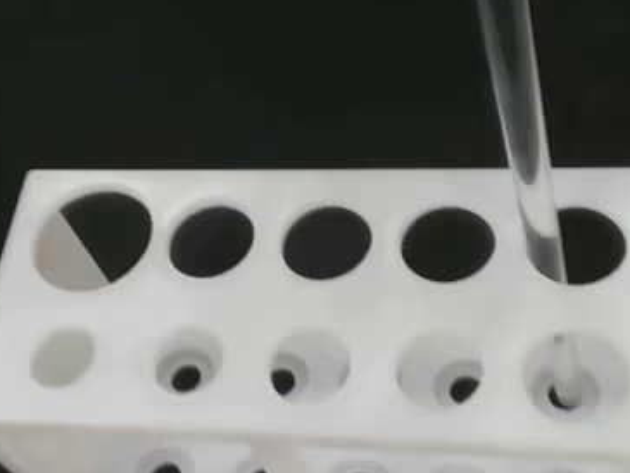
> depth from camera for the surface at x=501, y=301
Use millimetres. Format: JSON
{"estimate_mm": 231}
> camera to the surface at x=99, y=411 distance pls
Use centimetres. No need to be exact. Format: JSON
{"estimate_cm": 23}
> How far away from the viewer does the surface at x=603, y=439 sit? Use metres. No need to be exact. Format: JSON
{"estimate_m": 0.21}
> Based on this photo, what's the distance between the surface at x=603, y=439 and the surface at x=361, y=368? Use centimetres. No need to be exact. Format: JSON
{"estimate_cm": 5}
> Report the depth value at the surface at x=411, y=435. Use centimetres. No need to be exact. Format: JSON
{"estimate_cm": 22}
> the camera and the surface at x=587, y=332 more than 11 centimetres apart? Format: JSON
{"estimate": true}
